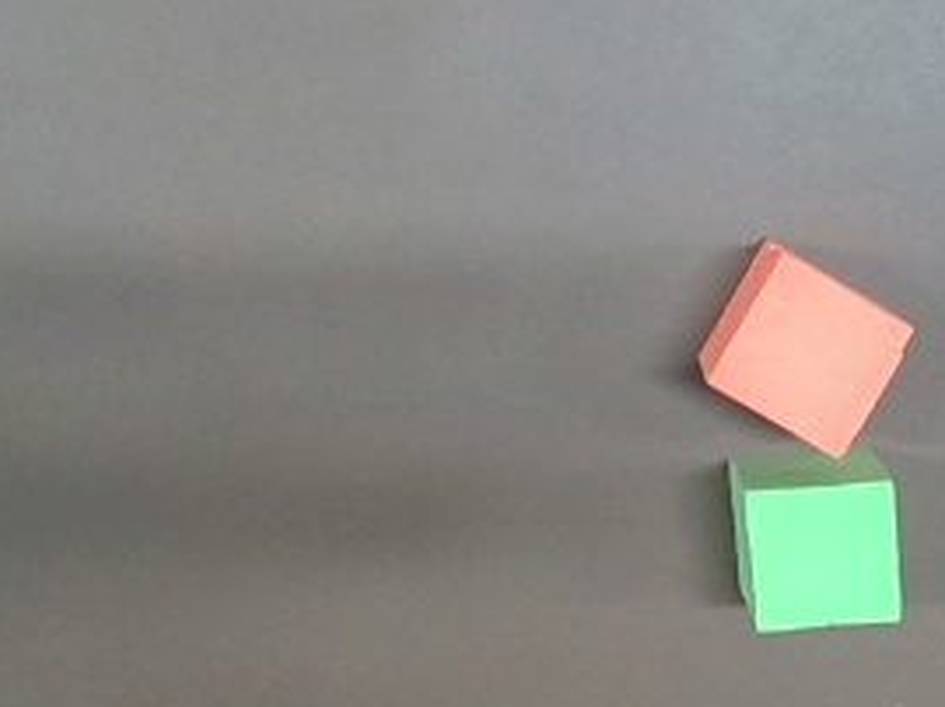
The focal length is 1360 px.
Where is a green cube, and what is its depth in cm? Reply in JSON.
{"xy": [817, 516], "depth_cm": 53.2}
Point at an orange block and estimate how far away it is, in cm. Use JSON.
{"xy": [806, 351], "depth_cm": 51.9}
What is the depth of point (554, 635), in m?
0.610
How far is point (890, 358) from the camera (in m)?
0.519
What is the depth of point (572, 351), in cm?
58.4
